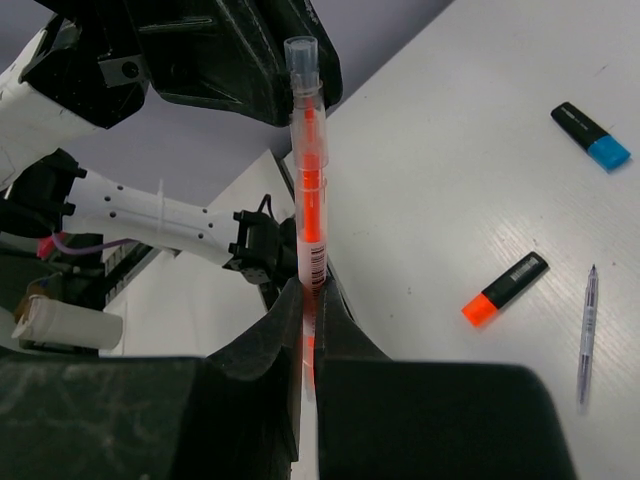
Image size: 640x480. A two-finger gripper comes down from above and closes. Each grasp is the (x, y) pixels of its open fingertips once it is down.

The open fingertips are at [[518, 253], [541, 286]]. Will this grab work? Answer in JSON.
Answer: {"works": true}

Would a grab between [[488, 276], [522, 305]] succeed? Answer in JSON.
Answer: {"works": true}

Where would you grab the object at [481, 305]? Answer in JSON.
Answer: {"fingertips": [[490, 276], [520, 305]]}

